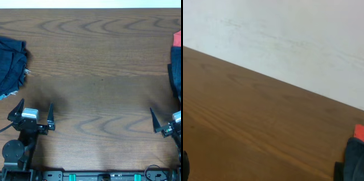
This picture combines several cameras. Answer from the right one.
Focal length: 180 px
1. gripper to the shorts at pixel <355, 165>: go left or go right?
right
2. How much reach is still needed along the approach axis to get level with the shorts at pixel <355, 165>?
roughly 0.177 m
